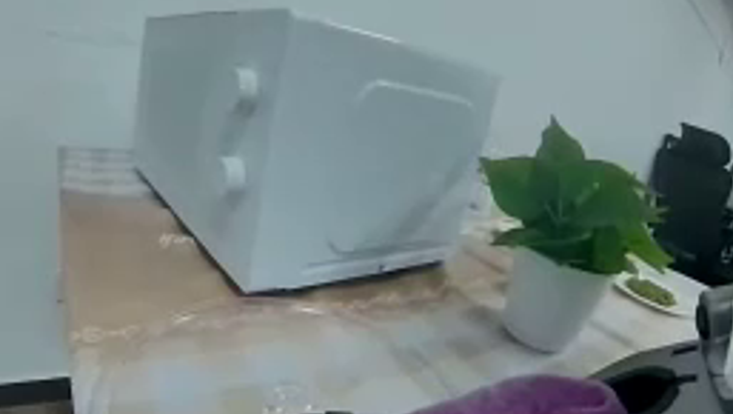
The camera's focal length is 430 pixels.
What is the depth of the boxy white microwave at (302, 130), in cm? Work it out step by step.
True size ≈ 23.8 cm
Endpoints: (257, 293), (332, 24)
Size in the image = √((332 - 257)² + (293 - 24)²) = 279 px
Depth = focal length · true size / size in the image = 430 · 23.8 / 279 = 36.7 cm
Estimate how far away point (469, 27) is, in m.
1.37
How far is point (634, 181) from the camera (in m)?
0.34
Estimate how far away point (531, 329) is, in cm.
39.6
